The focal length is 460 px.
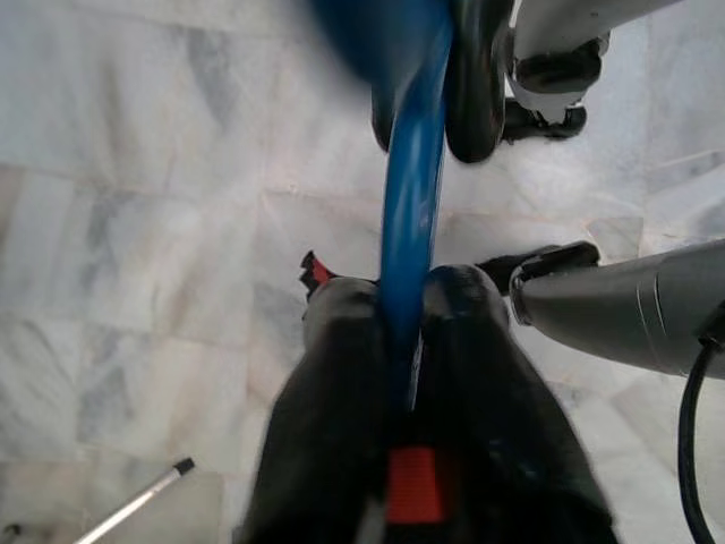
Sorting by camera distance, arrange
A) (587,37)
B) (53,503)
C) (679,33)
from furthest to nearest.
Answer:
(53,503), (679,33), (587,37)

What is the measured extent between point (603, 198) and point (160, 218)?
0.824m

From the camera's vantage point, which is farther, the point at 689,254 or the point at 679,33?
the point at 679,33

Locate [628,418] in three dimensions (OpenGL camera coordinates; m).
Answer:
(0.489, -0.276, -0.857)

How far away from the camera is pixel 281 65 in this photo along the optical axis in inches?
32.28

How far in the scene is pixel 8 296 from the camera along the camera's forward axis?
938 mm

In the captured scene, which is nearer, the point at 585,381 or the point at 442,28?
the point at 442,28

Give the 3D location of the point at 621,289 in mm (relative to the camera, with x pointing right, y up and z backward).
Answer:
(173, -12, -311)

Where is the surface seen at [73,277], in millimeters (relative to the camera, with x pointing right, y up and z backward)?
(-589, -11, -918)

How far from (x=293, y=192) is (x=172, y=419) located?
52.3cm

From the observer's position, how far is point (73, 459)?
0.964 m

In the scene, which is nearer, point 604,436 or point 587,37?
point 587,37

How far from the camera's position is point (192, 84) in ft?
2.763

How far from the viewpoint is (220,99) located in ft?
2.753

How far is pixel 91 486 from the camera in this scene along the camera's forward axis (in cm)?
96.7

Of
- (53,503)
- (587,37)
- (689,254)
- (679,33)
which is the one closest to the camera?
(689,254)

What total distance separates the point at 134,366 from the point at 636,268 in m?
0.916

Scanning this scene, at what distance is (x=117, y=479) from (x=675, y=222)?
3.949 ft

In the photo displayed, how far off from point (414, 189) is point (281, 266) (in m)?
0.798

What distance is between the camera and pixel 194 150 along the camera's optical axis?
85.6 cm

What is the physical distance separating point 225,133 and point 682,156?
0.816m

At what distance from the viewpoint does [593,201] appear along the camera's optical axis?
828 mm

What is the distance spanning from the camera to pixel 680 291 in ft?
0.870
